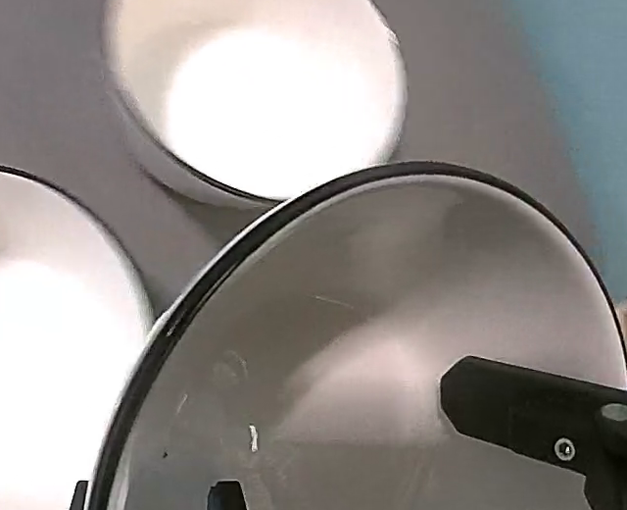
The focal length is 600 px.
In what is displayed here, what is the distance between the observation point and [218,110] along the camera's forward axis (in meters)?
0.239

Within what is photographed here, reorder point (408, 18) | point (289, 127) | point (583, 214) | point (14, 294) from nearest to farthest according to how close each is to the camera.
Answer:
point (14, 294), point (289, 127), point (408, 18), point (583, 214)

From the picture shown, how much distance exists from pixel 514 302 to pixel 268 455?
6.5 cm

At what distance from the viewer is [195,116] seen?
23.4 cm

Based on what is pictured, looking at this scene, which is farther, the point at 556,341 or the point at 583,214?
the point at 583,214

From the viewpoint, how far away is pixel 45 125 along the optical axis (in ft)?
0.697

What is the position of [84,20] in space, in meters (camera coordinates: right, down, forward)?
(-0.088, -0.100, 0.228)

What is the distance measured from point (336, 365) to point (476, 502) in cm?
4.9

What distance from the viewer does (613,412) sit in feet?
0.358

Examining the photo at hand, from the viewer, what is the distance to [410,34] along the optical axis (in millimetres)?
304

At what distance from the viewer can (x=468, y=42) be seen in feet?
1.063

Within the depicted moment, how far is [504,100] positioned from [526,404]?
0.811ft

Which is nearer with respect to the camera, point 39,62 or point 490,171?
point 39,62

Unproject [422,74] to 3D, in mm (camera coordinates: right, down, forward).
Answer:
(59, -92, 302)

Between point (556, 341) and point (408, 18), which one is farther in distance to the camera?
point (408, 18)

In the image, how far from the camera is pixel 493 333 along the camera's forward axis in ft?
0.440

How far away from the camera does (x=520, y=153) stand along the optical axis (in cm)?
32.7

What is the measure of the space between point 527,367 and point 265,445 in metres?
0.063

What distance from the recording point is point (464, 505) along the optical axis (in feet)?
0.448

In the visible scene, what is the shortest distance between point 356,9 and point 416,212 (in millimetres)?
130

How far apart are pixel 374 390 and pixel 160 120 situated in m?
0.139

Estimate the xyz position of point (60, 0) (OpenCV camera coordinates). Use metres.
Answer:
(-0.098, -0.110, 0.224)

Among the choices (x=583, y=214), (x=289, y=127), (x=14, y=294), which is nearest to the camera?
(x=14, y=294)
